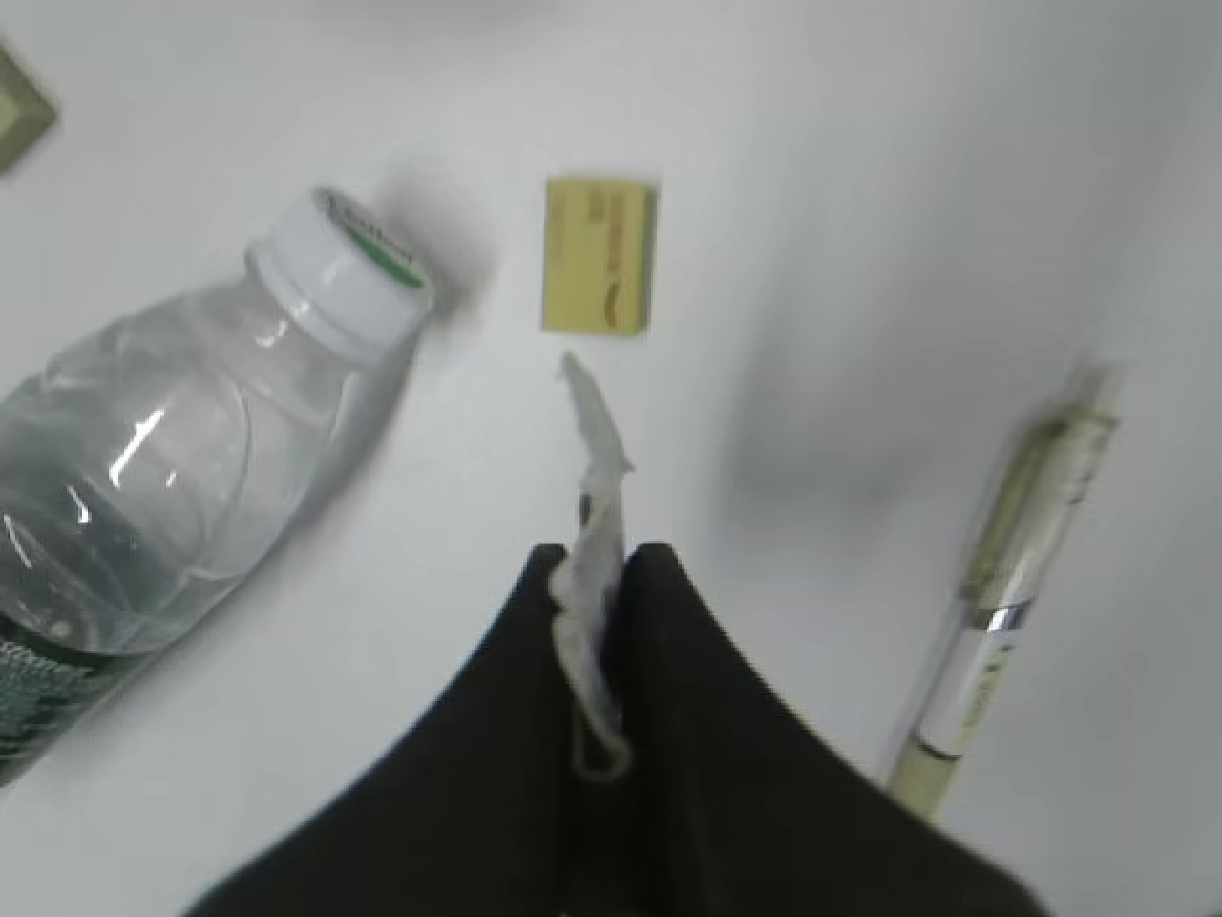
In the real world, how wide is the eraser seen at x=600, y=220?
around 2.2 cm
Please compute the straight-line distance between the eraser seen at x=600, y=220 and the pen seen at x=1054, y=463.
around 11.0 cm
